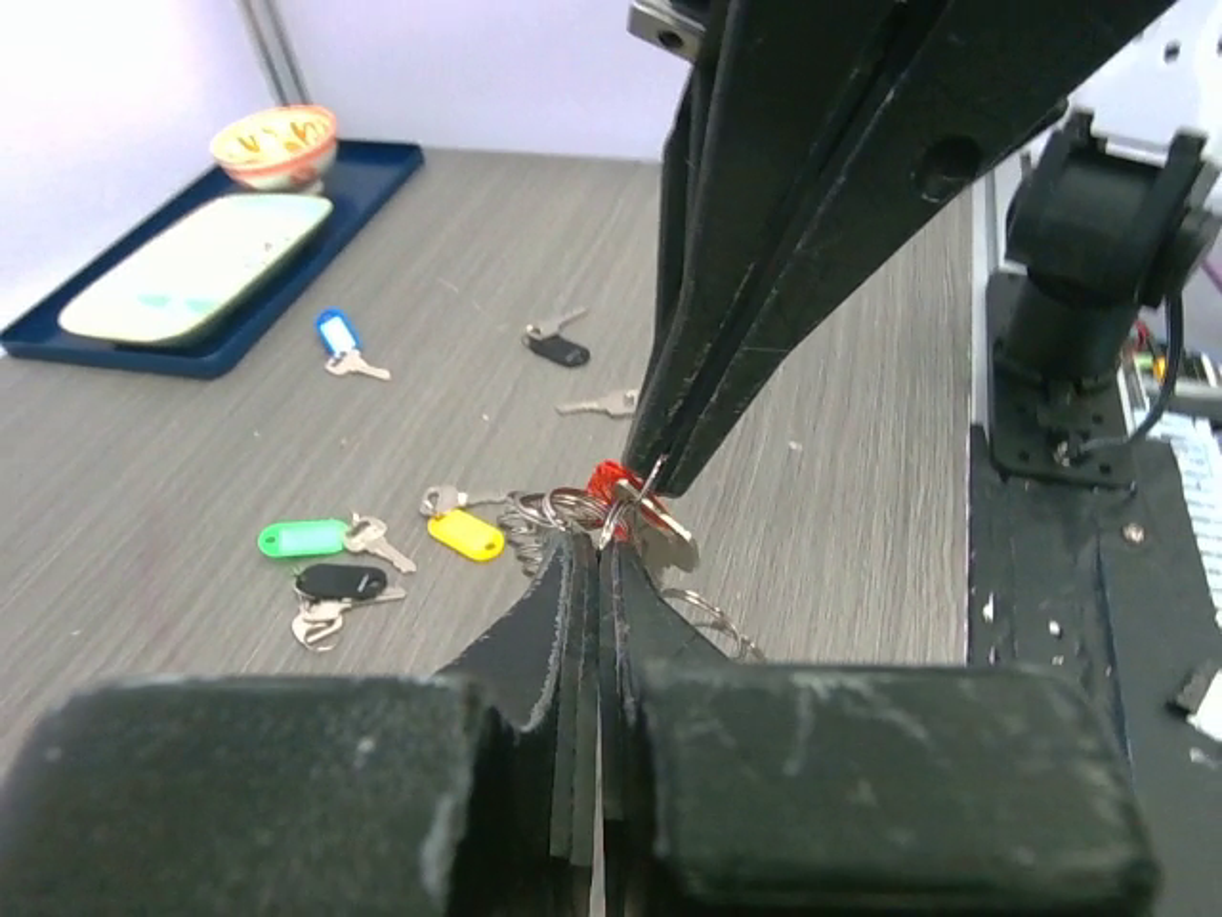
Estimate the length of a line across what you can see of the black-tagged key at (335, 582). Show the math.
Real size ≈ 4.7 cm
Edge pixels: (296, 582), (386, 582)
Size in the image = 386 - 296 = 90 px
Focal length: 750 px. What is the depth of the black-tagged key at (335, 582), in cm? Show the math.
Distance = focal length * real size / size in the image = 750 * 4.7 / 90 = 39.2 cm
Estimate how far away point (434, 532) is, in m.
0.411
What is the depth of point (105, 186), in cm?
66.2
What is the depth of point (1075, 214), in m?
0.361
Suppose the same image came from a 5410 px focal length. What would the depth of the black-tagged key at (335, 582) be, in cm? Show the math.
Distance = focal length * real size / size in the image = 5410 * 4.7 / 90 = 282.5 cm
